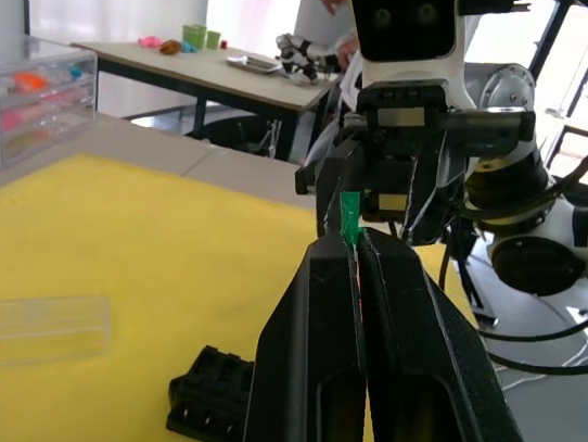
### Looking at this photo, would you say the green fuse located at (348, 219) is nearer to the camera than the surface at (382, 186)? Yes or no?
yes

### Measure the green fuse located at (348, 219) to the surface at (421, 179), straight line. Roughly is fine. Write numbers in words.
seventy-one millimetres

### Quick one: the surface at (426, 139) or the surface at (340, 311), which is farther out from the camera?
the surface at (426, 139)

